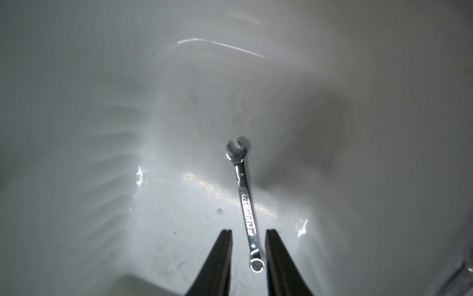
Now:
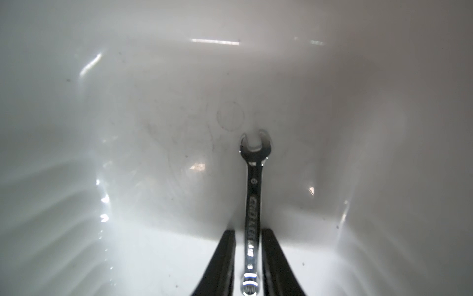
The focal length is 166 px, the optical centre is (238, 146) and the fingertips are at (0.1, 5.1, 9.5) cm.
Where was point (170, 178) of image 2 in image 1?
[197, 137]
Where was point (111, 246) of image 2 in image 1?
[139, 182]
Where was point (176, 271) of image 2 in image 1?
[179, 218]
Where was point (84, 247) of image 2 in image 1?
[125, 173]
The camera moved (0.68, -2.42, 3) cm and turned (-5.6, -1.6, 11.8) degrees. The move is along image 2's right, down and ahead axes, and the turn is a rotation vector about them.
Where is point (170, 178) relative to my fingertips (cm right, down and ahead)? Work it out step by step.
In image 1: (197, 137)
Lens distortion: small
With the camera's turn undone = (197, 137) rotated by (5.6, 1.6, -11.8) degrees = (199, 129)
Shift in y = 129 − 178 = -49 px
Pixels from centre = 129 − 146 = -17 px
Depth = (focal length × move down − pixels from centre × move ahead) / shift = (166 × (-2.42) − (-17) × 3) / (-49) = (-401.72 − (-51)) / (-49) = -350.72 / (-49) = 7.2 cm
Right of the camera = (x − centre x) × depth / focal length = (170 − 238) × 7.2 / 166 = -2.9 cm
Down from the camera = (y − centre y) × depth / focal length = (178 − 146) × 7.2 / 166 = 1.4 cm
Offset = (right, down, depth) − fingertips = (-2.9, 1.4, 7.2) − (0.1, 5.1, 9.5) = (-3.0, -3.7, -2.3) cm
Between the fingers? no
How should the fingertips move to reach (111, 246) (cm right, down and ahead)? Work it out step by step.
In image 1: (139, 182)
Lens distortion: small
With the camera's turn undone = (139, 182) rotated by (5.6, 1.6, -11.8) degrees = (155, 183)
Shift in y = 183 − 246 = -63 px
Pixels from centre = 183 − 146 = 37 px
Depth = (focal length × move down − pixels from centre × move ahead) / shift = (166 × (-2.42) − 37 × 3) / (-63) = (-401.72 − 111) / (-63) = -512.72 / (-63) = 8.1 cm
Right of the camera ≈ -6.3 cm
Down from the camera ≈ 4.6 cm
Offset = (right, down, depth) − fingertips = (-6.3, 4.6, 8.1) − (0.1, 5.1, 9.5) = (-6.4, -0.5, -1.4) cm
Between the fingers? no
